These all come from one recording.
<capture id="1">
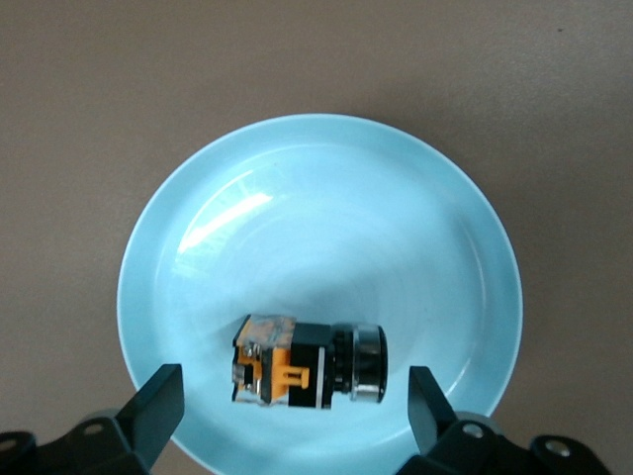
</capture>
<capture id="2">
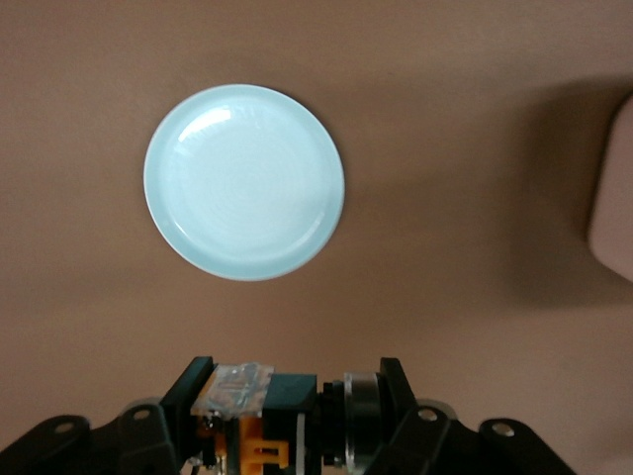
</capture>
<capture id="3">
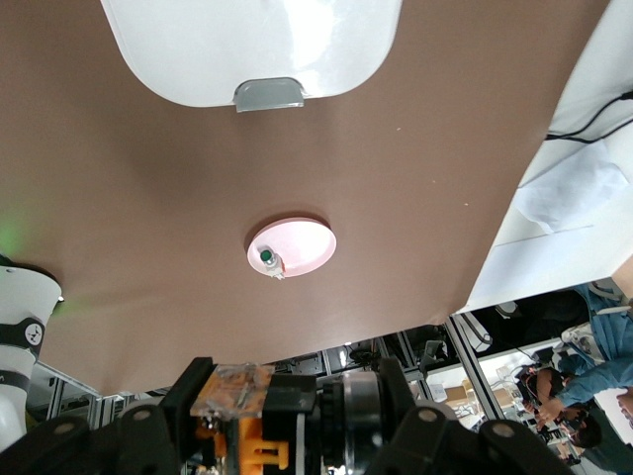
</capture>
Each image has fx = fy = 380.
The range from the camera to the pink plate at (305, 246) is 80.7 cm.
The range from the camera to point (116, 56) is 44.6 cm.
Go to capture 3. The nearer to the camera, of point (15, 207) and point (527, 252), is point (15, 207).
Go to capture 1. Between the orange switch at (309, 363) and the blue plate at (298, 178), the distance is 8.3 cm.
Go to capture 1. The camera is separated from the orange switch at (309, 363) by 16.1 cm.
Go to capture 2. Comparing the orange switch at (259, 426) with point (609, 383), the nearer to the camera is the orange switch at (259, 426).
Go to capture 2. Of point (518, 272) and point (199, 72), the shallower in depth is point (199, 72).
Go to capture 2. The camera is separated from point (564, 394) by 50.7 cm.
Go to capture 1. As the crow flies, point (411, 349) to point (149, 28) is 19.9 cm.
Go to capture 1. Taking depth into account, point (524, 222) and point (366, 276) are 8.2 cm apart.
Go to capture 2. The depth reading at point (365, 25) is 34.0 cm.
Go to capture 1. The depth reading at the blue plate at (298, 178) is 17.9 cm.
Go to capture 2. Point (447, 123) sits 37.5 cm from the camera.
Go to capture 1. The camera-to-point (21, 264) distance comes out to 19.6 cm.
